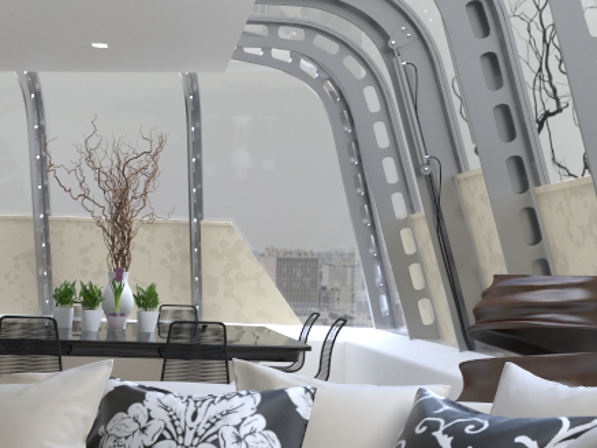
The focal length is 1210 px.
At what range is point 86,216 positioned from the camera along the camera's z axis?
1199 centimetres

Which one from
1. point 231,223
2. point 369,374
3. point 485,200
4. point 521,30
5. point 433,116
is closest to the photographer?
point 521,30

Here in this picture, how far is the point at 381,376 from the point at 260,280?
2545 millimetres

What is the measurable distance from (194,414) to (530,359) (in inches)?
69.3

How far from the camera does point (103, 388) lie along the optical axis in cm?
300

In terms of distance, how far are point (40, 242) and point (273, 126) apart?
2.59 metres

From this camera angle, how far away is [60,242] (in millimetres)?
12008

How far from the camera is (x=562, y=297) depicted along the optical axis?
437 centimetres

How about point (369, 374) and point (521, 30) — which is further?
point (369, 374)

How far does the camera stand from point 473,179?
7.88 m

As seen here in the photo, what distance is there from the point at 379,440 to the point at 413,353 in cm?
599

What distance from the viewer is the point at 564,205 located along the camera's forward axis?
6394 millimetres

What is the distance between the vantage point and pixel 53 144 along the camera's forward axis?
38.9 feet

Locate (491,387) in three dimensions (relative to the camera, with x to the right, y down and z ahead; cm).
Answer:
(70, 59, 440)

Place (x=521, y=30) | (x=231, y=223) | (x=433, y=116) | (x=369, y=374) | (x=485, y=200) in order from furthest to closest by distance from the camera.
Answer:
(x=231, y=223), (x=369, y=374), (x=433, y=116), (x=485, y=200), (x=521, y=30)

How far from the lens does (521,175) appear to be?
6921 mm

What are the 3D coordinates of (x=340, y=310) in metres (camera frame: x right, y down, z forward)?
(0.41, 0.86, 11.91)

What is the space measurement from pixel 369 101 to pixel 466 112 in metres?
3.68

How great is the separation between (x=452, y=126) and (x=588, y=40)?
295cm

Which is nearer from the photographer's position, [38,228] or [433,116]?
[433,116]

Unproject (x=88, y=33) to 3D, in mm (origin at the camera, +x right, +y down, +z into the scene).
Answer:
(-1517, -1369, 8749)

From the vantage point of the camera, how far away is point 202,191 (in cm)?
1179

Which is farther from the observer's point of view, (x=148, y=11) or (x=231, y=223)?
(x=231, y=223)
